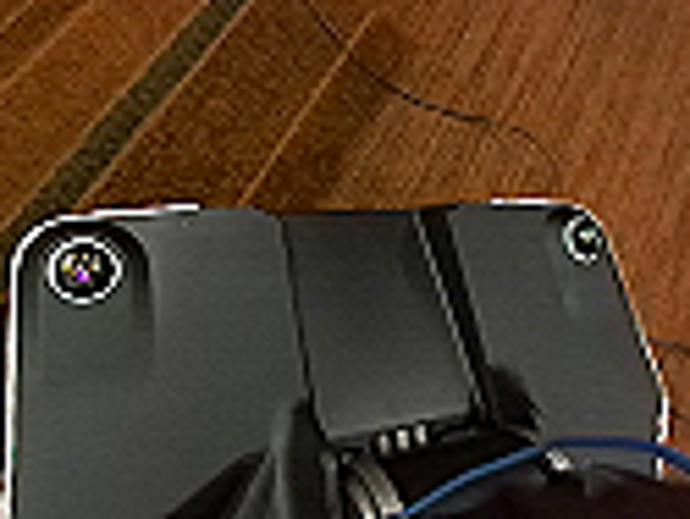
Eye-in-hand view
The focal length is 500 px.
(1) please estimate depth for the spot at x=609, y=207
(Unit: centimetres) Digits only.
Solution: 108.5
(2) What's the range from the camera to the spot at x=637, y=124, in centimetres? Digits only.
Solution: 118.2
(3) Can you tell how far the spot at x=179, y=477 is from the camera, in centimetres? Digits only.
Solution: 40.5
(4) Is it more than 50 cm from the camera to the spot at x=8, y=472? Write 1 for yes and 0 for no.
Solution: 0
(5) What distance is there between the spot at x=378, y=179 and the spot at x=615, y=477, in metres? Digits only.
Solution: 0.705
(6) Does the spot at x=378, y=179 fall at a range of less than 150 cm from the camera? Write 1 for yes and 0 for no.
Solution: 1
